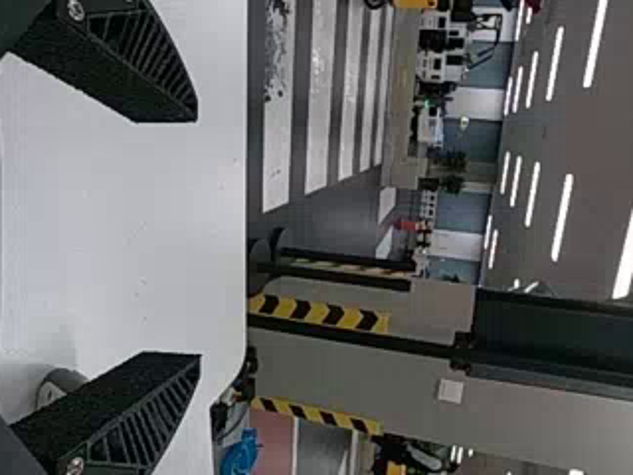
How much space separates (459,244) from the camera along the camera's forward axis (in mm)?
13297

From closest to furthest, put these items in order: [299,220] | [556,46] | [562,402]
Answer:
1. [562,402]
2. [299,220]
3. [556,46]

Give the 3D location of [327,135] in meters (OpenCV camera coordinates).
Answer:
(0.096, -0.835, 3.527)

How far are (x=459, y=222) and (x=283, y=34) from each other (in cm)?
1176.6

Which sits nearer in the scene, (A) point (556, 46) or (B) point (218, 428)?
(B) point (218, 428)

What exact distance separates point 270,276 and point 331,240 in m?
1.587

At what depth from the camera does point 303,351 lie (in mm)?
2448

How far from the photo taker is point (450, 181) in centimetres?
1303.2

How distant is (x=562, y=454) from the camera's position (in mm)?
2123

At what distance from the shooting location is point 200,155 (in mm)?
494

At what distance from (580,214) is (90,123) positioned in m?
5.797

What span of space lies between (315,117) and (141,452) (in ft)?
10.350

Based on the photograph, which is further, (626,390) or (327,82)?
(327,82)

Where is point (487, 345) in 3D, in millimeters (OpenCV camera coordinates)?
(588, 371, 1425)

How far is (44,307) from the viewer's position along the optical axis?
329mm

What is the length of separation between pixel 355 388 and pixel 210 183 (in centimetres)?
211.8

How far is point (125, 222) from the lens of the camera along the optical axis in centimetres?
39.5

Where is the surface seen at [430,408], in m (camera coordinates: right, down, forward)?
(0.622, 0.935, 2.291)

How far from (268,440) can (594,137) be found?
4.823 m

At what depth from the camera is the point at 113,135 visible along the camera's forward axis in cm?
37.0

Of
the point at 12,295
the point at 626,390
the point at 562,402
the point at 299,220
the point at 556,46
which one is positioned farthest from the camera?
the point at 556,46

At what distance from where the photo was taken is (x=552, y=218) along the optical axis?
6.206m

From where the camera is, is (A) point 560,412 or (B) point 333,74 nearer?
(A) point 560,412
